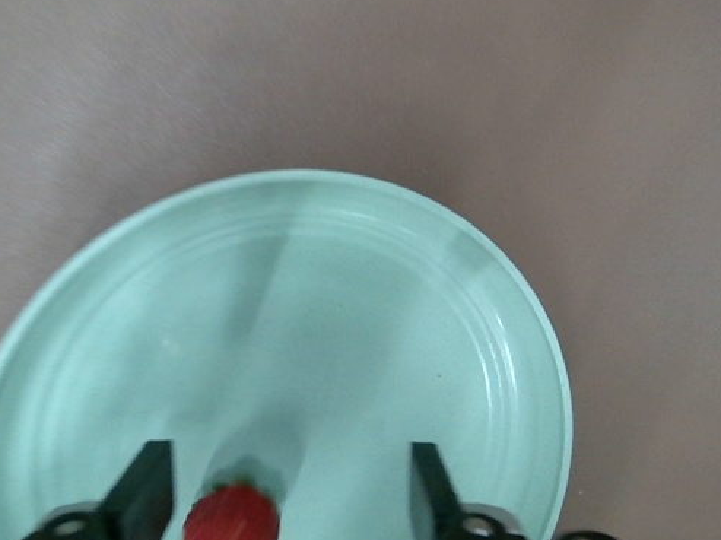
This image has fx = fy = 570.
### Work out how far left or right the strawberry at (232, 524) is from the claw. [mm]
That's 19 mm left.

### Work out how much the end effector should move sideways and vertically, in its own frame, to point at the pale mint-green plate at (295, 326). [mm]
Move the gripper 1 mm left and 34 mm up.

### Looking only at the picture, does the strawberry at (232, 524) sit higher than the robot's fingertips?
No.

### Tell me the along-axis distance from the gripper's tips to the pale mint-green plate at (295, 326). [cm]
Around 3.4 cm to go.

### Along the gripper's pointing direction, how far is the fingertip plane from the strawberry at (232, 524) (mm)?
Approx. 6 mm.

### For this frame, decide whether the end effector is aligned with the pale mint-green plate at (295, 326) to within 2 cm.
No

